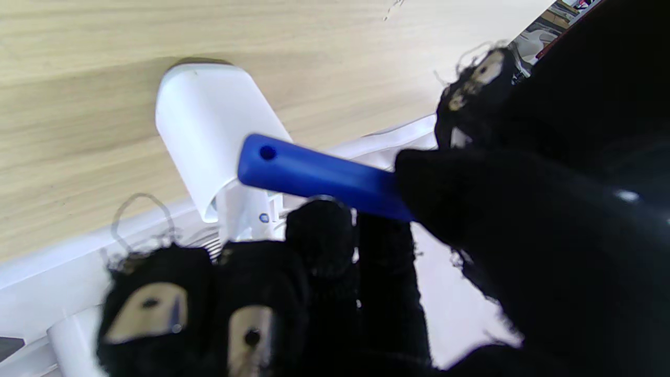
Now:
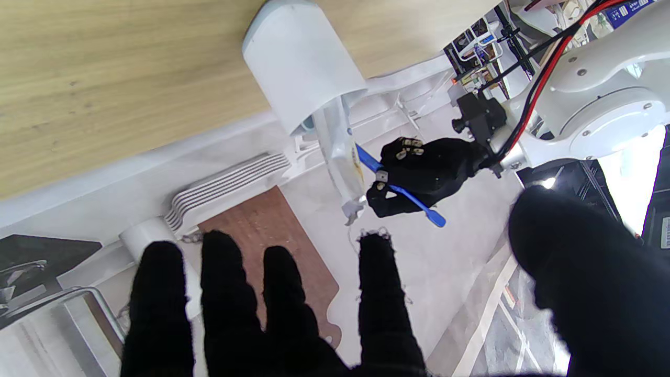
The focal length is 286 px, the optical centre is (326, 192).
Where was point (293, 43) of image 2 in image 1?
[195, 112]
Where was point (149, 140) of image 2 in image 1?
[82, 221]
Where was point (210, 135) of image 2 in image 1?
[169, 209]
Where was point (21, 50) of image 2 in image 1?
out of view
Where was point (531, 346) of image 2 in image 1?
out of view
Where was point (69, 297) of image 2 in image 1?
out of view
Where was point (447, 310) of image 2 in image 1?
out of view
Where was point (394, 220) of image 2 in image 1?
hidden
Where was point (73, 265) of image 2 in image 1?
out of view
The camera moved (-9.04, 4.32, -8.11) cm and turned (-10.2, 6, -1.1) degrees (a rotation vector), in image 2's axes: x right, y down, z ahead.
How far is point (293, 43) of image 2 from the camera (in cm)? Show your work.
In image 1: (195, 112)
Lens distortion: small
With the camera's turn undone = (195, 112) rotated by (10.2, -6, 1.1) degrees = (148, 44)
Disparity in x = 148 - 293 = -145 px
Pixels from centre = 148 - 326 = -178 px
Depth = (focal length * move right - pixels from centre * move ahead) / disparity = (286 * (-9.04) - (-178) * (-8.11)) / (-145) = (-2585.44 - 1443.58) / (-145) = -4029.02 / (-145) = 27.8 cm
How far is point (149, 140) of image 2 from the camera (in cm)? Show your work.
In image 1: (82, 221)
Lens distortion: small
With the camera's turn undone = (82, 221) rotated by (10.2, -6, 1.1) degrees = (25, 165)
Disparity in x = 25 - 149 = -124 px
Pixels from centre = 25 - 326 = -301 px
Depth = (focal length * move right - pixels from centre * move ahead) / disparity = (286 * (-9.04) - (-301) * (-8.11)) / (-124) = (-2585.44 - 2441.11) / (-124) = -5026.55 / (-124) = 40.5 cm
